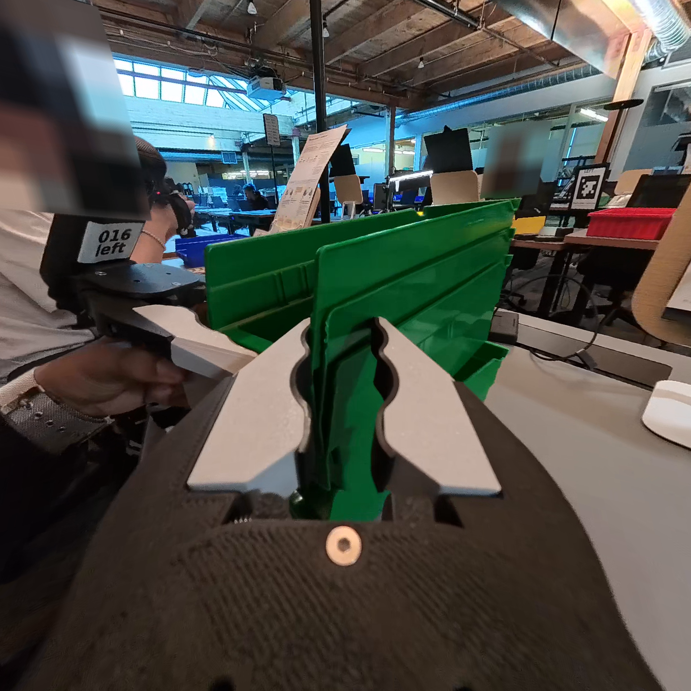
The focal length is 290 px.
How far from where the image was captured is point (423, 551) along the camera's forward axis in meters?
0.049

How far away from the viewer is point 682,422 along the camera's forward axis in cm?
36.9

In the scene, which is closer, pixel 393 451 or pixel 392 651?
pixel 392 651

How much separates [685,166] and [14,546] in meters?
4.869

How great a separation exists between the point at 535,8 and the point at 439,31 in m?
2.844

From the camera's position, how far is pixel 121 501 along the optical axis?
0.196 ft

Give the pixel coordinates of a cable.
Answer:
(553, 358)

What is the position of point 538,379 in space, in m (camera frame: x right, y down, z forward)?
(0.311, 0.055, 0.468)

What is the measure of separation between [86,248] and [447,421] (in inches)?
9.00

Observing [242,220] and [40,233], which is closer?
[40,233]

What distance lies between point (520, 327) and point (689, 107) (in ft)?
24.579

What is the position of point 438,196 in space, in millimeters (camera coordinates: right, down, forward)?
(637, -1017, 1977)

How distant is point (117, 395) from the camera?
0.201 meters

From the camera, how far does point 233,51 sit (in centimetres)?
491.8

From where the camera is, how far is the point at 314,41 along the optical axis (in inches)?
47.81

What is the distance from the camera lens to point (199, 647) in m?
0.040

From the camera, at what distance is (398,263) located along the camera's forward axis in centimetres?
15.0

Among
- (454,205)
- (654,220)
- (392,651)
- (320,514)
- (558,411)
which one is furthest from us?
(654,220)
